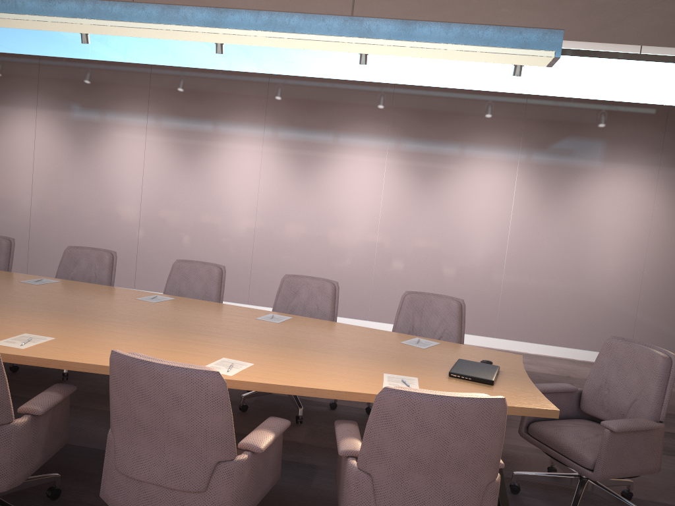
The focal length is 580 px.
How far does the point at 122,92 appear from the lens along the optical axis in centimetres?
754

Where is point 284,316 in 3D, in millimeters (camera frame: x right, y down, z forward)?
(-364, 436, 4011)

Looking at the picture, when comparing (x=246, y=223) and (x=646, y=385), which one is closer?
(x=646, y=385)

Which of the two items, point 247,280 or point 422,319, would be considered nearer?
point 422,319

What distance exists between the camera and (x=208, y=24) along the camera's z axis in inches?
123

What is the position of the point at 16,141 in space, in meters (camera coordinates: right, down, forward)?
(-4.29, -1.49, 7.81)

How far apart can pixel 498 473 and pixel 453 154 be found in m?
5.24

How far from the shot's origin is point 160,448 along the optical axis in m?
2.14

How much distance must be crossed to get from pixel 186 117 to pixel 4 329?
4.94 m

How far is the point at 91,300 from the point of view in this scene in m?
3.86

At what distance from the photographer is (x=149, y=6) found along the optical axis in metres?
3.17

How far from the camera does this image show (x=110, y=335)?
309 cm

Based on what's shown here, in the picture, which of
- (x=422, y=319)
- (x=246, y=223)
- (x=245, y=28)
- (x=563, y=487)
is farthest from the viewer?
(x=246, y=223)

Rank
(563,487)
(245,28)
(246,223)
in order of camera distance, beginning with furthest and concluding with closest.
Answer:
(246,223) > (563,487) > (245,28)

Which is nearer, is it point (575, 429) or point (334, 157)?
point (575, 429)

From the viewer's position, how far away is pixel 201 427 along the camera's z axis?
2085 mm

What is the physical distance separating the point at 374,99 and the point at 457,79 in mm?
1090

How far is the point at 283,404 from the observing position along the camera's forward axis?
4444 mm

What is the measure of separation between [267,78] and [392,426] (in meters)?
5.96

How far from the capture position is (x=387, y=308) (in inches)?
285

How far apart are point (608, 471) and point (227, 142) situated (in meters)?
5.79

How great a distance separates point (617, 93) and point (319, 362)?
19.1 ft

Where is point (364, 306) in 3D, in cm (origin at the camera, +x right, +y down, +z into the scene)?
(33, 66, 729)
